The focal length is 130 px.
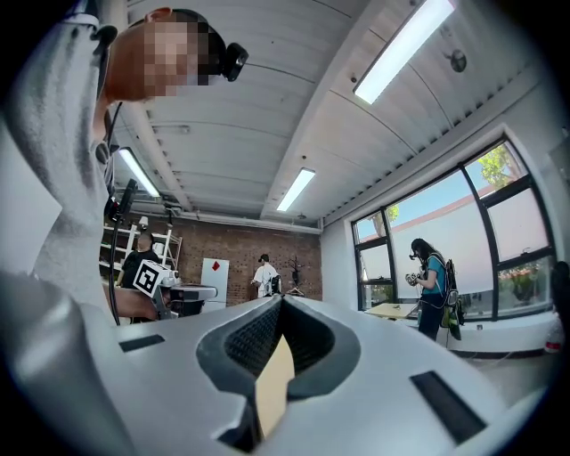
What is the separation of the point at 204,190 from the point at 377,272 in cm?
417.7

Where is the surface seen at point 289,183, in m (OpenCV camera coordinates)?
(0.104, -0.899, 2.502)

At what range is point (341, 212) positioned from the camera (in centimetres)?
324.1

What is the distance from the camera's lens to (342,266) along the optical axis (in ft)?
10.361

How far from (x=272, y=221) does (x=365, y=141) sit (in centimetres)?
295.1

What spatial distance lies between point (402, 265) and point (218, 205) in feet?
14.108

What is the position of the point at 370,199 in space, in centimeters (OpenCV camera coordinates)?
(179.1, -64.0, 248.5)

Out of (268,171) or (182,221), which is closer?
(268,171)

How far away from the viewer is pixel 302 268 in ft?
12.376

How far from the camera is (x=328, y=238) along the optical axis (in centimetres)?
383.0

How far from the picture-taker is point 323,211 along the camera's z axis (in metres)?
3.572

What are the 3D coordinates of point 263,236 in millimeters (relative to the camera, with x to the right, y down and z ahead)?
(-561, 157, 3678)

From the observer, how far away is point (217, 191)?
267.4 centimetres

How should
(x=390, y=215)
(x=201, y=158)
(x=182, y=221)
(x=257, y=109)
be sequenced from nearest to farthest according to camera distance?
(x=257, y=109) → (x=201, y=158) → (x=390, y=215) → (x=182, y=221)

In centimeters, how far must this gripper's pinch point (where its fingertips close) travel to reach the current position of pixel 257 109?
179.7

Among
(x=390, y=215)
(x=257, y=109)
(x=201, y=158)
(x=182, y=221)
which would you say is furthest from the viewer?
(x=182, y=221)

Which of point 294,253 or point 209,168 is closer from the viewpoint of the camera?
point 209,168

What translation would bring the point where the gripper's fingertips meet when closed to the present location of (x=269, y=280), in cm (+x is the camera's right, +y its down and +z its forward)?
(-26.0, 87.9, 234.9)

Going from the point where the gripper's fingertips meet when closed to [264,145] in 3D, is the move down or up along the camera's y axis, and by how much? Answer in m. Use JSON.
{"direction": "up", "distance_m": 1.229}

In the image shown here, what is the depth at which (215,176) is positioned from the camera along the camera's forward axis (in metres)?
2.254

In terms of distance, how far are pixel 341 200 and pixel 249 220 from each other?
2249 millimetres

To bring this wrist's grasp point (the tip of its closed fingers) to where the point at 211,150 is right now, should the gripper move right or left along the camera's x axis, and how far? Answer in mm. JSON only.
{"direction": "left", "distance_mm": 1066}

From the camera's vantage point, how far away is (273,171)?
85.40 inches

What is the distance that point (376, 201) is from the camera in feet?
7.828

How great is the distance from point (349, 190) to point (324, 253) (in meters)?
2.027

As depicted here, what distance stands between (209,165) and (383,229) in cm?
358.3

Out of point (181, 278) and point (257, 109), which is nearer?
point (257, 109)
